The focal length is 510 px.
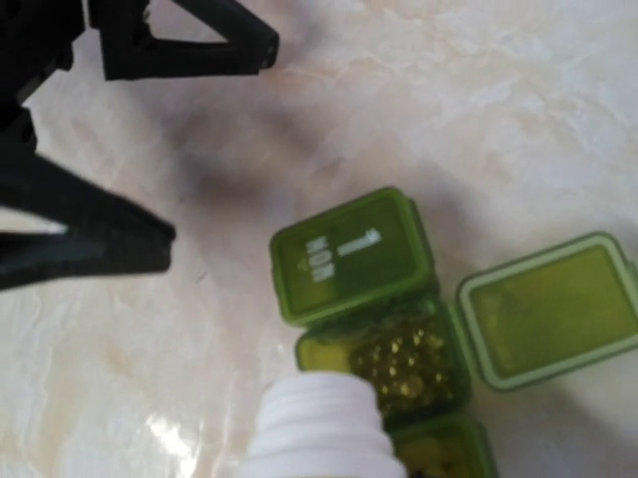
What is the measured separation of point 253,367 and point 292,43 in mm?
132

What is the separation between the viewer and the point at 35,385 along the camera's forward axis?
0.643 feet

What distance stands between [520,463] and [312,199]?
103 mm

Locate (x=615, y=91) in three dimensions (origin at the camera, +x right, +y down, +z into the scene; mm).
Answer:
(92, -45, 138)

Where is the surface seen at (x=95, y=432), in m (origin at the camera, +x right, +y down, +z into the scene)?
(-0.081, 0.072, 0.173)

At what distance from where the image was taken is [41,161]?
0.102 metres

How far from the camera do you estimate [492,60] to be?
0.526ft

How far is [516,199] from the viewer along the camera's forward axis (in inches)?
5.51

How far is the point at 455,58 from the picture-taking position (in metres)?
0.167

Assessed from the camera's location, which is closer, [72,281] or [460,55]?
[460,55]

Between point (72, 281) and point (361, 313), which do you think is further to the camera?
point (72, 281)

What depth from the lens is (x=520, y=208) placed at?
0.139 meters

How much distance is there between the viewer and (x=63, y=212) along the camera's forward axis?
0.339ft

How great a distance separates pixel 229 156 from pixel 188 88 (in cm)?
5.3

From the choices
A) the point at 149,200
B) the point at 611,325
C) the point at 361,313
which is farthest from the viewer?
the point at 149,200

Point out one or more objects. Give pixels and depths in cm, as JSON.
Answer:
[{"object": "end lid marked MON", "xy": [349, 254], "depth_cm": 12.7}]

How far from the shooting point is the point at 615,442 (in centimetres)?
10.6

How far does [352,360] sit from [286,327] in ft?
0.130
